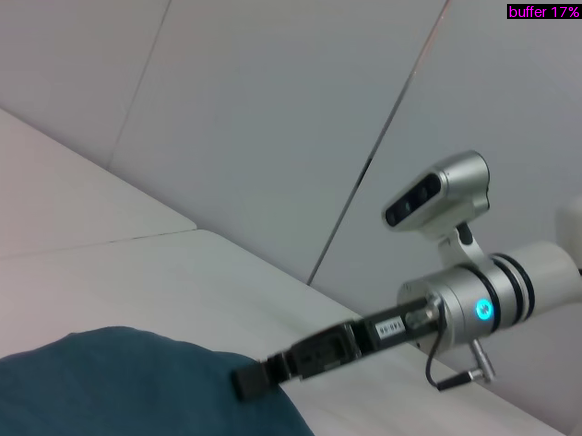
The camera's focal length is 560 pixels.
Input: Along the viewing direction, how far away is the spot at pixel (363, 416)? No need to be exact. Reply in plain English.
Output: Its depth is about 53 cm.
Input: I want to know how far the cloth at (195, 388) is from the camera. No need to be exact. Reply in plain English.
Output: It's roughly 42 cm from the lens.
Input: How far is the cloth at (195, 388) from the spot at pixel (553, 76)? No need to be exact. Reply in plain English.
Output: 58 cm or so.
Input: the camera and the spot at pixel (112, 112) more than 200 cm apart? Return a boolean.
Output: false
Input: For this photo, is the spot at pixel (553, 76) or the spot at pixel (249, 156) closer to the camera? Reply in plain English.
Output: The spot at pixel (553, 76), it seems.
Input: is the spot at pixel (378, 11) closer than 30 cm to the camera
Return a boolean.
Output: false
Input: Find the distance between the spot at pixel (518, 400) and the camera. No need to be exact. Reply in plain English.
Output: Roughly 75 cm.
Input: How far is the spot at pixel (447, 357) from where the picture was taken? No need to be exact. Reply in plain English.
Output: The camera is 77 cm from the spot at pixel (447, 357).
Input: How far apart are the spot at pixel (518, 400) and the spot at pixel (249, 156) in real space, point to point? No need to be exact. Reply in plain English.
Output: approx 50 cm
